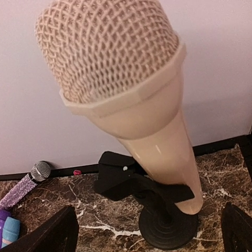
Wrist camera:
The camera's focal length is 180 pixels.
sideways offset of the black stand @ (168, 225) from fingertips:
Right 0.032 meters
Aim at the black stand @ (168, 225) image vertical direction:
Down
